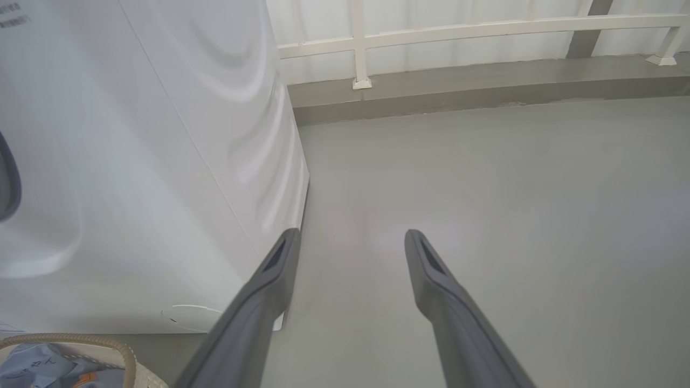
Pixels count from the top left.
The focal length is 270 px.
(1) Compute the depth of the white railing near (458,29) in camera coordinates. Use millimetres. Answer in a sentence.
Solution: The z-distance from the camera to the white railing near (458,29) is 901 mm.
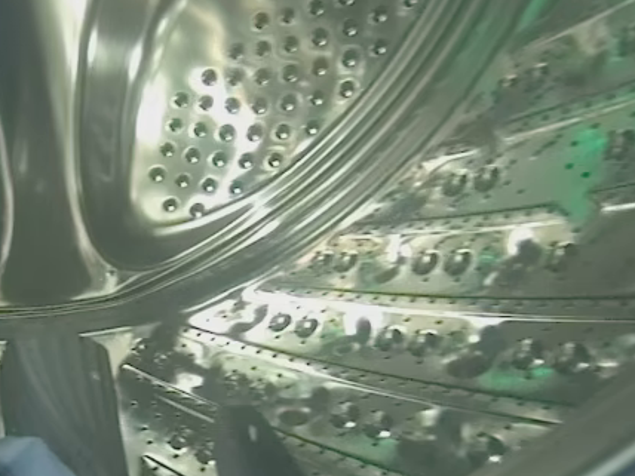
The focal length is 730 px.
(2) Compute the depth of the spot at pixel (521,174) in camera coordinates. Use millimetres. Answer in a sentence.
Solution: The z-distance from the camera to the spot at pixel (521,174) is 371 mm.
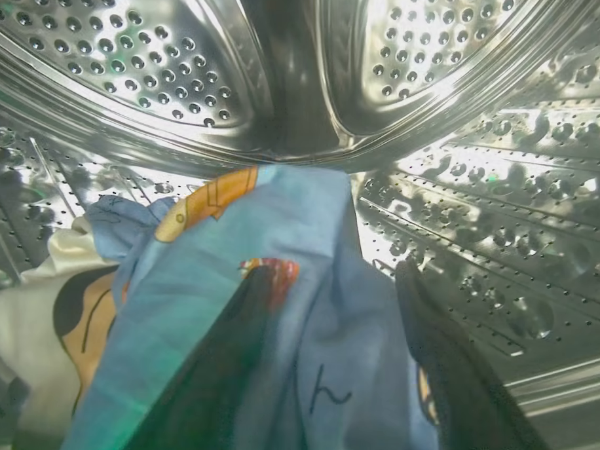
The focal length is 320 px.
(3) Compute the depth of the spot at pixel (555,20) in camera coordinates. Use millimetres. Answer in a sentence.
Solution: The z-distance from the camera to the spot at pixel (555,20) is 222 mm.
